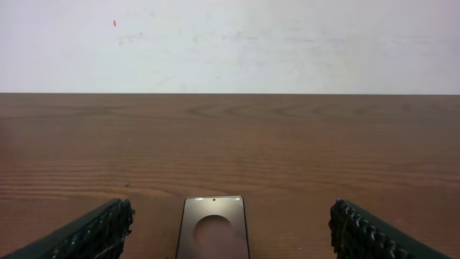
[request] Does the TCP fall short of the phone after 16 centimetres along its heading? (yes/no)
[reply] No.
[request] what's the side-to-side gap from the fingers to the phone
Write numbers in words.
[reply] Two centimetres to the left.
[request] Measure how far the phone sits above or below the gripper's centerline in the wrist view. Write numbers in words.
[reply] Fifteen centimetres down.
